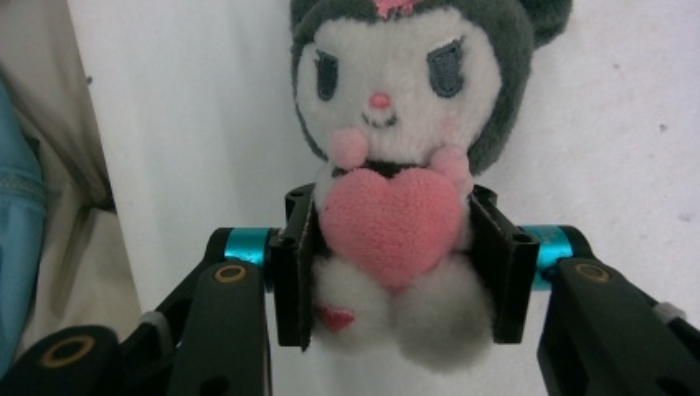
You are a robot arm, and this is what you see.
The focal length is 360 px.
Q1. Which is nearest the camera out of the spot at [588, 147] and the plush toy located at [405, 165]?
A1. The plush toy located at [405, 165].

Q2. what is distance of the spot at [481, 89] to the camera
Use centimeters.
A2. 7.7 centimeters.

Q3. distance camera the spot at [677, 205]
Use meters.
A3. That's 0.121 meters.

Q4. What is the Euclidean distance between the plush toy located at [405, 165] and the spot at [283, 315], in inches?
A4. Looks like 1.7 inches.

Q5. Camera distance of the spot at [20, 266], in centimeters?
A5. Around 26.7 centimeters.

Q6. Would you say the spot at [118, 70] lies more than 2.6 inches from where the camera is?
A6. Yes.

